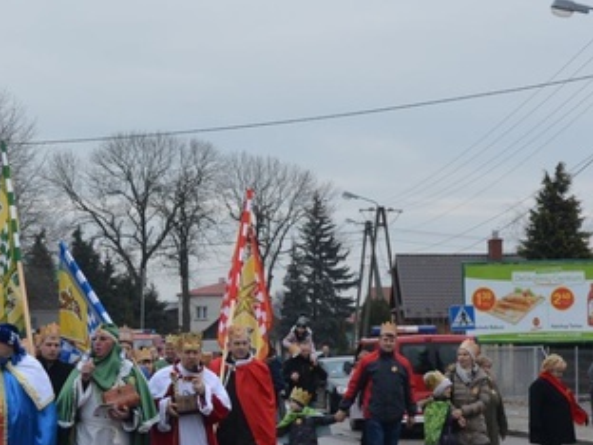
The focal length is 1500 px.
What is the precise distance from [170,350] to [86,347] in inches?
80.6

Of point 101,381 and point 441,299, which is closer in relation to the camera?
point 101,381

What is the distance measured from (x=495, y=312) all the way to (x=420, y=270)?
27460 millimetres

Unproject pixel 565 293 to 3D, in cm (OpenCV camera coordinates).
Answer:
(925, 247, 5231)

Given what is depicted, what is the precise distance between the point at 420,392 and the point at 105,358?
17229mm

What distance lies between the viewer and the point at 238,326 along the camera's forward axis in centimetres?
1492

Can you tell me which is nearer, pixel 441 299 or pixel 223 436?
pixel 223 436

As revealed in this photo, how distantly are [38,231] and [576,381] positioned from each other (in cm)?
2974

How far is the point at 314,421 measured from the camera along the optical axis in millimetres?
17123

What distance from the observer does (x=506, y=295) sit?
2051 inches

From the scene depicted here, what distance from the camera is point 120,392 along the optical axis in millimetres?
11640

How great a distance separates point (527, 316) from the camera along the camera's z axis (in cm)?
5215

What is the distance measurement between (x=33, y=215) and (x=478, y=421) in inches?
1953

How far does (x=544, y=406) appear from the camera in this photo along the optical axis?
1678 cm

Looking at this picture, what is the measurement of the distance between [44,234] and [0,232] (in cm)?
5585

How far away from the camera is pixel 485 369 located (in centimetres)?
1617

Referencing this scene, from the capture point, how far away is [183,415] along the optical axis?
12.1 meters

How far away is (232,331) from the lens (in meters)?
14.5

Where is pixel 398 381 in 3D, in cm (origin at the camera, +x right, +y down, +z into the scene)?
(112, 175, 1658)

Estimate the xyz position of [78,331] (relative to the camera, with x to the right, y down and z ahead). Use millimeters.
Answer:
(-2252, 1129, 15435)
